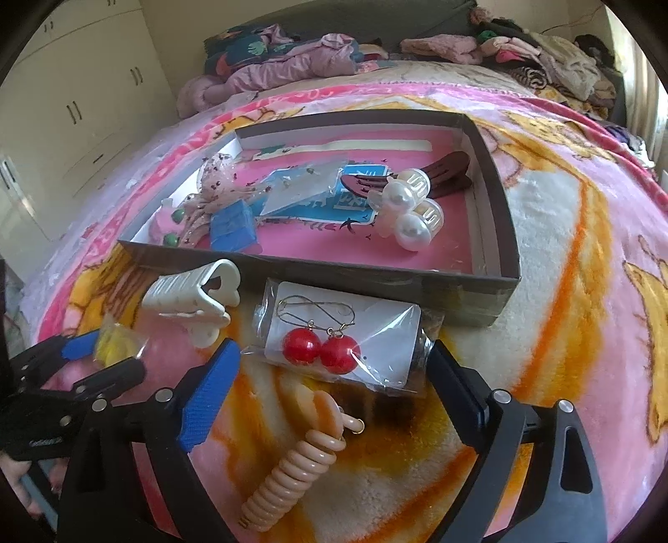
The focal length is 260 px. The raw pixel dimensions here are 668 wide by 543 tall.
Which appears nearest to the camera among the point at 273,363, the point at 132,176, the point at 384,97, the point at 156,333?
the point at 273,363

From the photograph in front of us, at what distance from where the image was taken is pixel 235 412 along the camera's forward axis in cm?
11.1

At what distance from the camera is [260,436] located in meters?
0.10

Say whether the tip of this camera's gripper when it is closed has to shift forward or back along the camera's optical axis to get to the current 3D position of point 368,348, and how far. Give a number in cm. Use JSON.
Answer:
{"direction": "back", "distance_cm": 2.3}

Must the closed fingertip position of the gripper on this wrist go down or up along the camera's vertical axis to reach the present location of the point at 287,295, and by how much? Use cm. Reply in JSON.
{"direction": "up", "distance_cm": 2.7}

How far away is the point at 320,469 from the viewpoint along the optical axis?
0.08 meters

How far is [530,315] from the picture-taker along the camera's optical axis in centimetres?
10.5

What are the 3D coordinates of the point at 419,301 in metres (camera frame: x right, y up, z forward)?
(0.039, -0.012, 0.107)

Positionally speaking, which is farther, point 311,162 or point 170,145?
point 170,145

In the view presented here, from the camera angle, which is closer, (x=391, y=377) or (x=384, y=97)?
(x=391, y=377)

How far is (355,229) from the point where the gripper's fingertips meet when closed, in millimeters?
80

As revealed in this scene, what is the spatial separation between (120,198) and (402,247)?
60.6 cm

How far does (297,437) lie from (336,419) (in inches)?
1.22

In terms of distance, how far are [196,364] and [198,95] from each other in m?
1.60

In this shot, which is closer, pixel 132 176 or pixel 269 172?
pixel 269 172

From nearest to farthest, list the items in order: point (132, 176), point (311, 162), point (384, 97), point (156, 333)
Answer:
point (156, 333)
point (311, 162)
point (384, 97)
point (132, 176)

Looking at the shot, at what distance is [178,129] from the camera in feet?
2.81

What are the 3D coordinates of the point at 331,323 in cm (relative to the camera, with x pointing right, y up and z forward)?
(0.0, -2.2, 11.3)

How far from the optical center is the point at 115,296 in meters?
0.19

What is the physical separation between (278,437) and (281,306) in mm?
65

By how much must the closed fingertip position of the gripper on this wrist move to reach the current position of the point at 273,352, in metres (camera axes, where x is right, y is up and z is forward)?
(-0.029, 0.000, -0.014)

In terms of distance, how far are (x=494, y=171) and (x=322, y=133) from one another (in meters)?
0.21

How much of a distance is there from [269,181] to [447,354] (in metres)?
0.17

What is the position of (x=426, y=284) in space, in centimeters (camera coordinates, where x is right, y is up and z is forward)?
(3.8, -0.4, 9.8)

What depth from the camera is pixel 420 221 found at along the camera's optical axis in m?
0.13

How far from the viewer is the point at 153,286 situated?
0.453 feet

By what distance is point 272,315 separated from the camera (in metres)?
0.12
